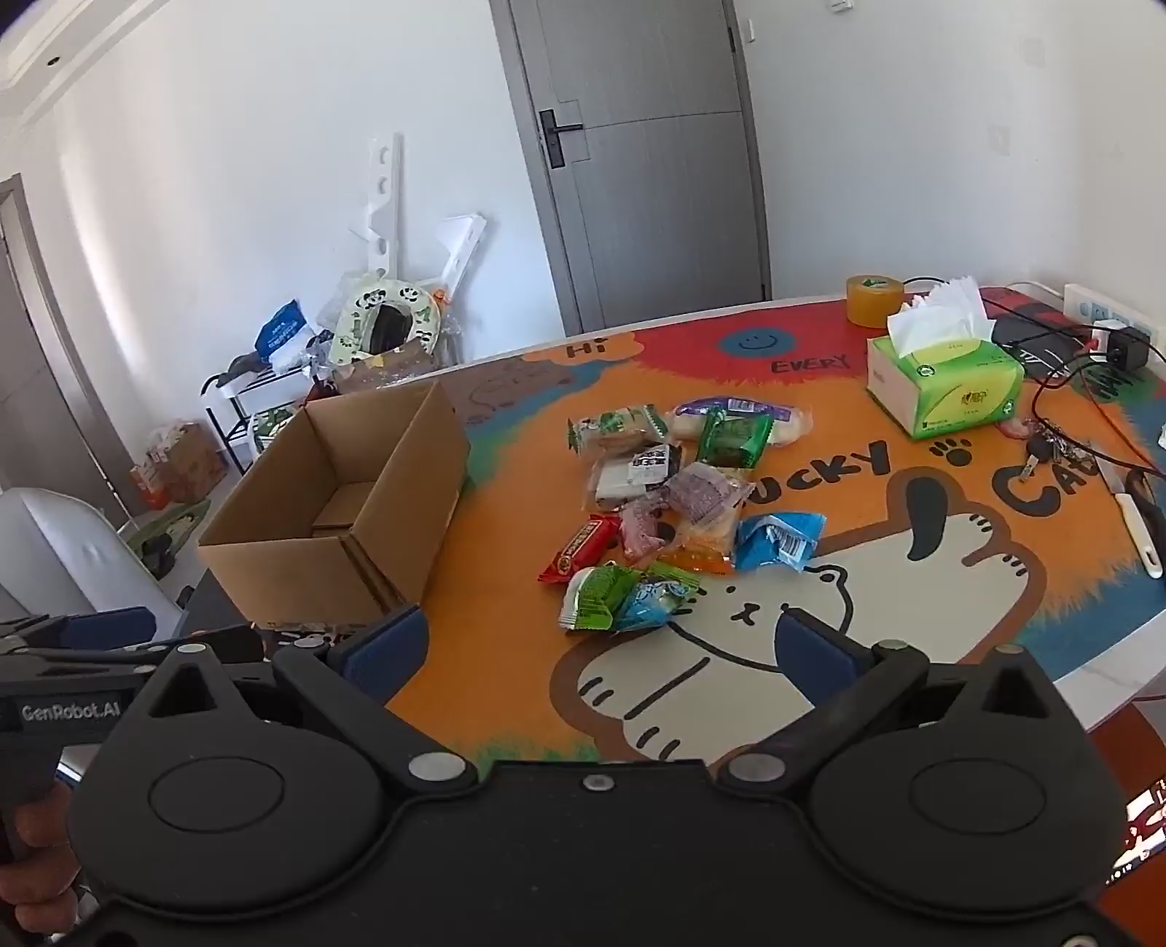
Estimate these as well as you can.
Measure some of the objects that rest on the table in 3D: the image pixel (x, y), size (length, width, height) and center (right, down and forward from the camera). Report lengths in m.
- blue snack packet: [664, 588], [0.056, 0.033, 0.027], [0.046, 0.082, 0.325] m
- blue snack packet: [790, 539], [0.058, 0.036, 0.034], [0.128, 0.047, 0.338] m

